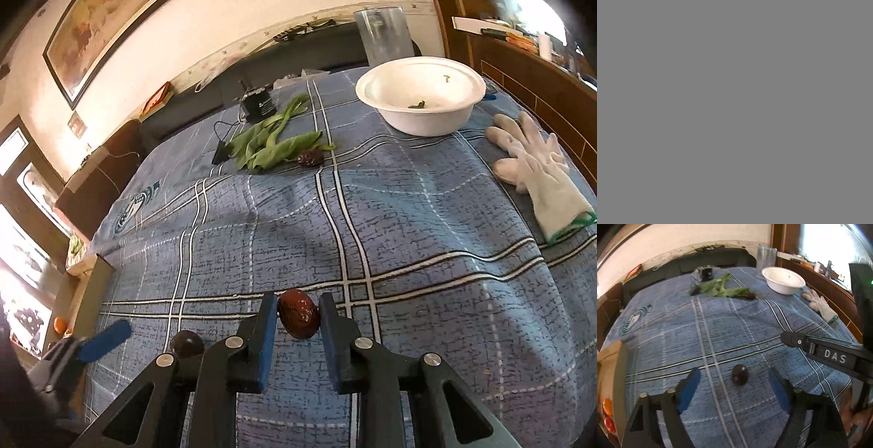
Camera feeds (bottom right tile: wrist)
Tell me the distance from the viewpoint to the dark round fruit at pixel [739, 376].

4.6 in

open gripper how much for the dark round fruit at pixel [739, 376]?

0.8 in

